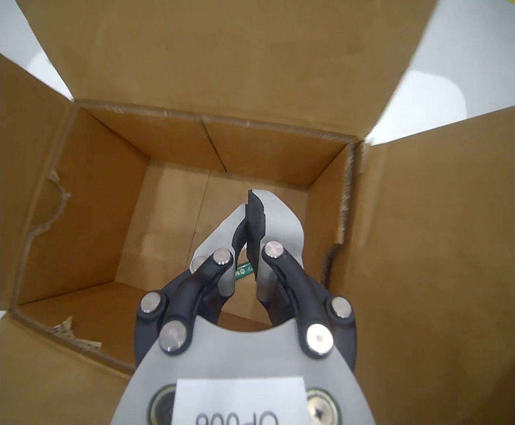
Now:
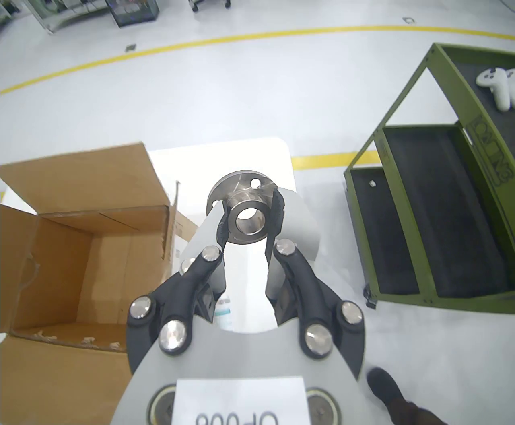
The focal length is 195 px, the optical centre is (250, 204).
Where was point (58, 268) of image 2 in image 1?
[98, 204]
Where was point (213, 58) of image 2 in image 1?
out of view
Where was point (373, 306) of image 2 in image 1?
hidden
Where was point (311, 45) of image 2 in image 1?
out of view
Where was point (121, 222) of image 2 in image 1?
[217, 151]
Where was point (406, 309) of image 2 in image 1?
hidden
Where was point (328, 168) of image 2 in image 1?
hidden
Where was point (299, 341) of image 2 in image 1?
on the gripper
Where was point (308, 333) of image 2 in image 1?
on the gripper
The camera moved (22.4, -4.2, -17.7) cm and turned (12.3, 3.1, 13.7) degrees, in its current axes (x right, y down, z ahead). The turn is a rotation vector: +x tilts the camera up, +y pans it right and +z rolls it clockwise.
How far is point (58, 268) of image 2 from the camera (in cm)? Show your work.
Same point in image 1: (98, 204)
Lens distortion: too large to triangulate
Depth ≈ 41.2 cm
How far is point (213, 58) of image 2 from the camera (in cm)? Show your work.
Same point in image 1: out of view, so can't triangulate
Depth ≈ 173.2 cm
